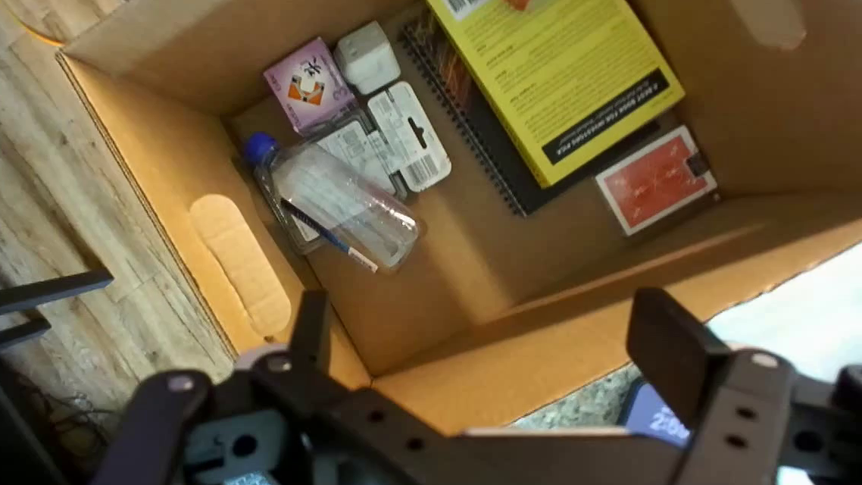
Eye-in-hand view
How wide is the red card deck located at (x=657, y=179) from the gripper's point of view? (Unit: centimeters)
6.7 centimeters

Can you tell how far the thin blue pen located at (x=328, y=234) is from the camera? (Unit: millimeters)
540 millimeters

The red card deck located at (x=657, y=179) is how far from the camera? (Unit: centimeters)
51.9 centimeters

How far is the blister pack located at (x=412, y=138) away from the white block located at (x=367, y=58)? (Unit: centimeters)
8.4 centimeters

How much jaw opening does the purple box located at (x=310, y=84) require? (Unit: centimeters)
6.1 centimeters

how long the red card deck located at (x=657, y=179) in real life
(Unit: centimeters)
9.4 centimeters

